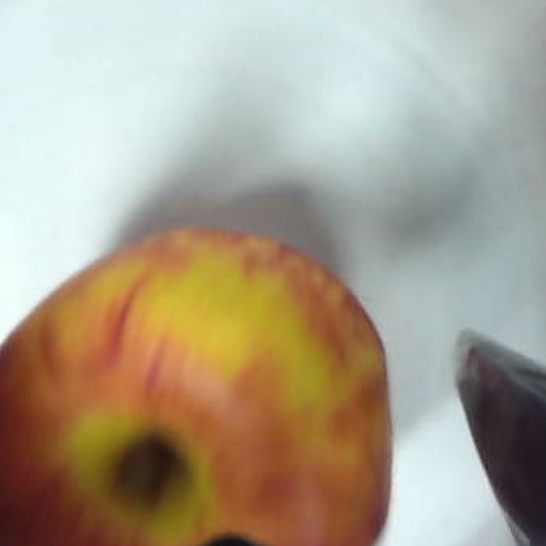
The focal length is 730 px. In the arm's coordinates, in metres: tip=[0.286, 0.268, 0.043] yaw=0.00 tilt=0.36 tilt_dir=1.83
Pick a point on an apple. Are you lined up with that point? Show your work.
Apple: pixel (193, 425)
Spot straight below the gripper: (218, 351)
Error right in the picture ~ -0.001 m
Error up in the picture ~ -0.003 m
Picture right, in the arm's axes = (cos(yaw), sin(yaw)) = (cos(0.00), sin(0.00)) = (1.000, 0.000)
Picture up, in the arm's axes = (-sin(yaw), cos(yaw)) = (0.000, 1.000)
Move = error right * picture right + error up * picture up = -0.001 * (1.000, 0.000) + (-0.003) * (0.000, 1.000) = (-0.001, -0.003) m
New position = tip + move = (0.286, 0.268) + (-0.001, -0.003) = (0.285, 0.265) m
Length of the move = sqrt((-0.001)**2 + (-0.003)**2) = 0.003 m
Lined up (within 0.02 m)? 0.003 < 0.02, so yes
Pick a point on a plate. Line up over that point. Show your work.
Plate: pixel (176, 20)
Spot straight below the gripper: (218, 351)
Error right in the picture ~ -0.013 m
Error up in the picture ~ 0.067 m
Picture right, in the arm's axes = (cos(yaw), sin(yaw)) = (cos(0.00), sin(0.00)) = (1.000, 0.000)
Picture up, in the arm's axes = (-sin(yaw), cos(yaw)) = (0.000, 1.000)
Move = error right * picture right + error up * picture up = -0.013 * (1.000, 0.000) + 0.067 * (0.000, 1.000) = (-0.013, 0.067) m
New position = tip + move = (0.286, 0.268) + (-0.013, 0.067) = (0.273, 0.335) m
Length of the move = sqrt((-0.013)**2 + 0.067**2) = 0.068 m
Lined up before moving (within 0.02 m)? 0.068 >= 0.02, so no
